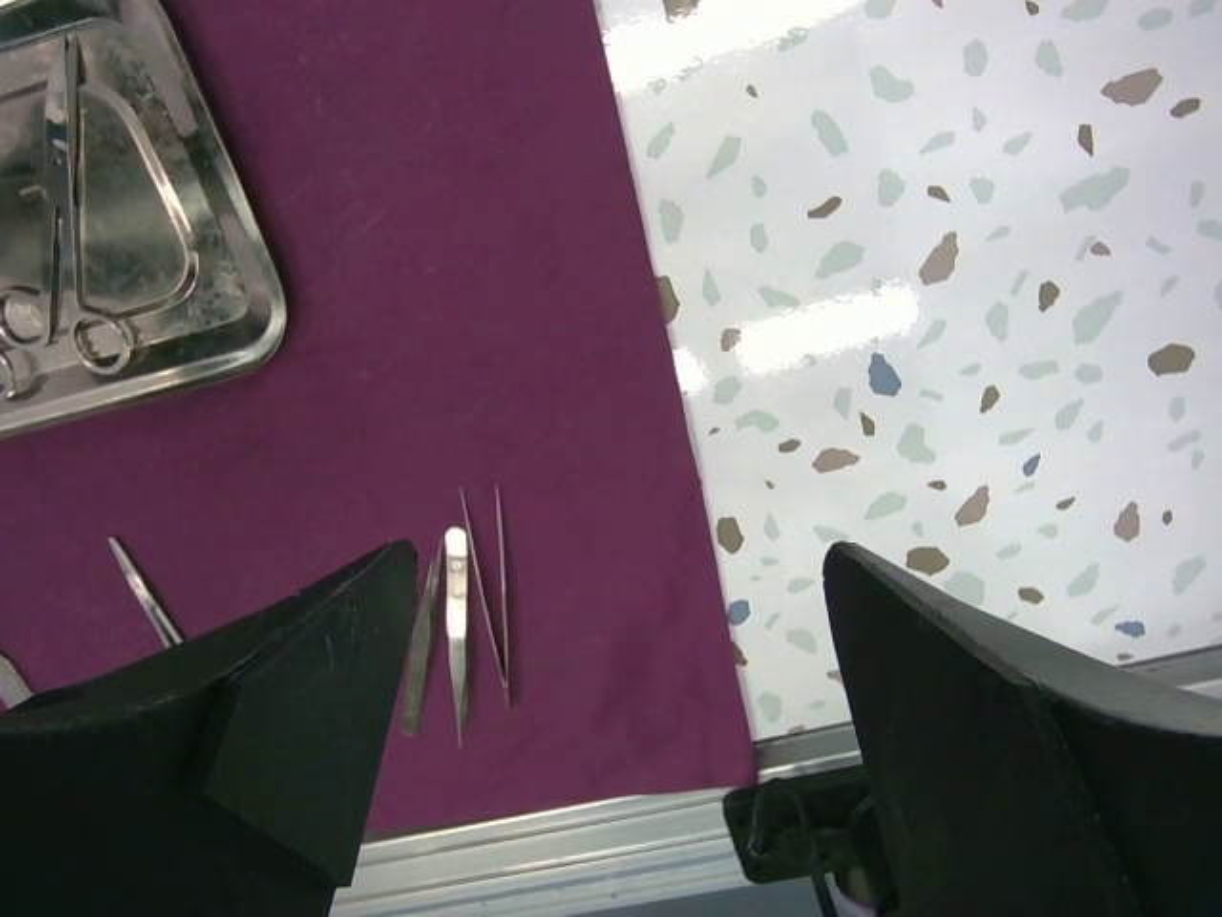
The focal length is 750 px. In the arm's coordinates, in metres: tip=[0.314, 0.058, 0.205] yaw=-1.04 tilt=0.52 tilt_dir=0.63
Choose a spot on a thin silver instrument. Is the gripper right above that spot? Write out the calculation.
Thin silver instrument: at (159, 619)
Where the gripper would land: (648, 354)
Offset right in the picture ≈ -0.260 m
Offset up in the picture ≈ -0.147 m
Picture right, in the arm's axes = (cos(yaw), sin(yaw)) = (cos(-1.04), sin(-1.04)) = (0.506, -0.862)
Picture up, in the arm's axes = (-sin(yaw), cos(yaw)) = (0.862, 0.506)
Move = offset right × picture right + offset up × picture up = -0.260 × (0.506, -0.862) + (-0.147) × (0.862, 0.506) = (-0.258, 0.150) m
Goal = tip + move = (0.314, 0.058) + (-0.258, 0.150) = (0.056, 0.208) m
Length of the move = √((-0.258)² + 0.150²) = 0.298 m
Lined up (within 0.02 m)? 0.298 ≥ 0.02, so no
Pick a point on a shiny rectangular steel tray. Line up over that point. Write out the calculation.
Shiny rectangular steel tray: at (176, 258)
Where the gripper would land: (648, 354)
Offset right in the picture ≈ -0.203 m
Offset up in the picture ≈ 0.041 m
Picture right, in the arm's axes = (cos(yaw), sin(yaw)) = (cos(-1.04), sin(-1.04)) = (0.506, -0.862)
Picture up, in the arm's axes = (-sin(yaw), cos(yaw)) = (0.862, 0.506)
Move = offset right × picture right + offset up × picture up = -0.203 × (0.506, -0.862) + 0.041 × (0.862, 0.506) = (-0.067, 0.196) m
Goal = tip + move = (0.314, 0.058) + (-0.067, 0.196) = (0.247, 0.254) m
Length of the move = √((-0.067)² + 0.196²) = 0.207 m
Already lined up (within 0.02 m)? 0.207 ≥ 0.02, so no
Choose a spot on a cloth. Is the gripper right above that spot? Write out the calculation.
Cloth: at (426, 148)
Where the gripper would land: (648, 354)
Offset right in the picture ≈ -0.090 m
Offset up in the picture ≈ 0.084 m
Picture right, in the arm's axes = (cos(yaw), sin(yaw)) = (cos(-1.04), sin(-1.04)) = (0.506, -0.862)
Picture up, in the arm's axes = (-sin(yaw), cos(yaw)) = (0.862, 0.506)
Move = offset right × picture right + offset up × picture up = -0.090 × (0.506, -0.862) + 0.084 × (0.862, 0.506) = (0.027, 0.120) m
Goal = tip + move = (0.314, 0.058) + (0.027, 0.120) = (0.341, 0.178) m
Length of the move = √(0.027² + 0.120²) = 0.123 m
Lined up (within 0.02 m)? 0.123 ≥ 0.02, so no
